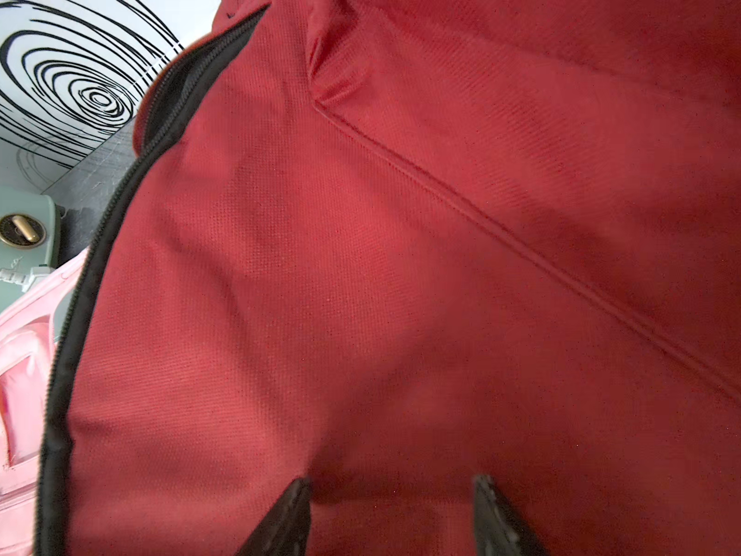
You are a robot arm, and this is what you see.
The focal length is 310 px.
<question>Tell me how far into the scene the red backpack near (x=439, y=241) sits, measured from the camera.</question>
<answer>0.102 m</answer>
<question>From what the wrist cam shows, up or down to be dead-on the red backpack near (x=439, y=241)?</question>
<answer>Up</answer>
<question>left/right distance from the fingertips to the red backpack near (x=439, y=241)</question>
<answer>0.014 m to the right</answer>
